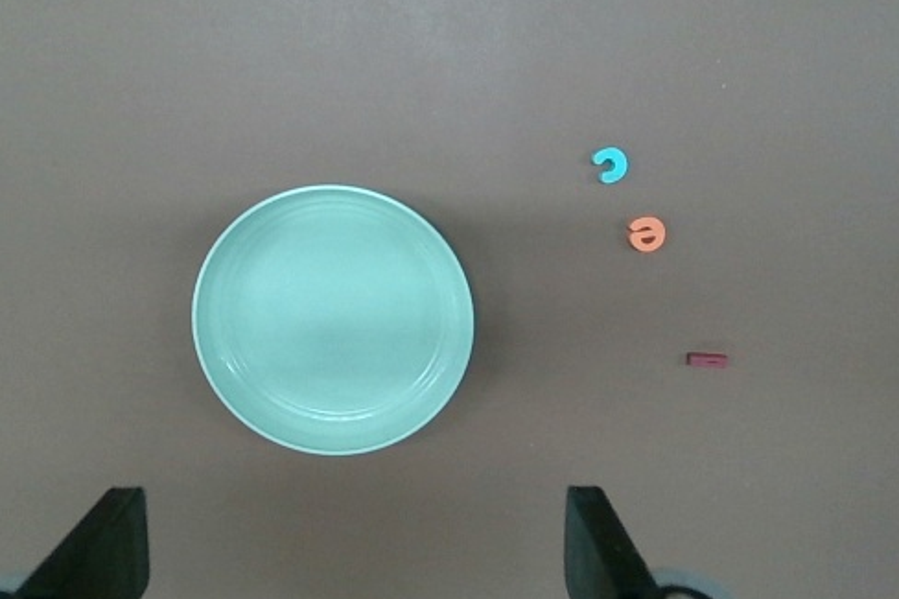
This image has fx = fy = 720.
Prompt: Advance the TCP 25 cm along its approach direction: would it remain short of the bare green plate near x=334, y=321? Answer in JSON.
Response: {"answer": true}

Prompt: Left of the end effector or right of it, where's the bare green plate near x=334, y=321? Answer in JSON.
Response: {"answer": "left"}

